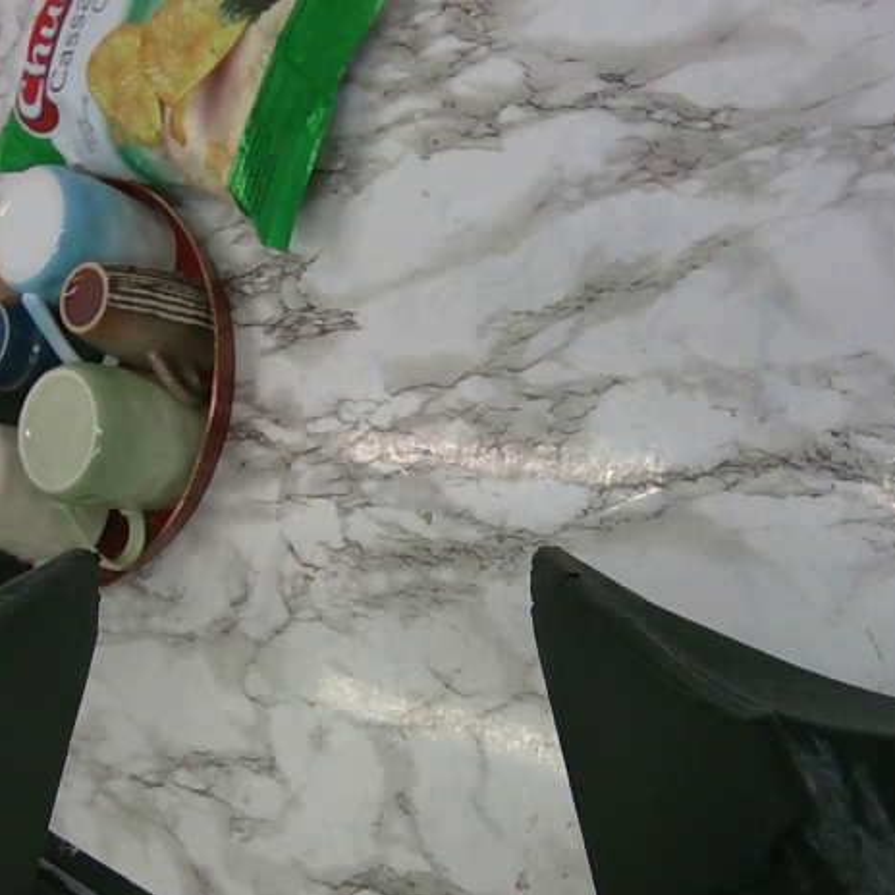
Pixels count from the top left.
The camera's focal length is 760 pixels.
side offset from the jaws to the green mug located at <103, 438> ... 4.9 inches left.
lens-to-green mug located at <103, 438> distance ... 16.4 inches.
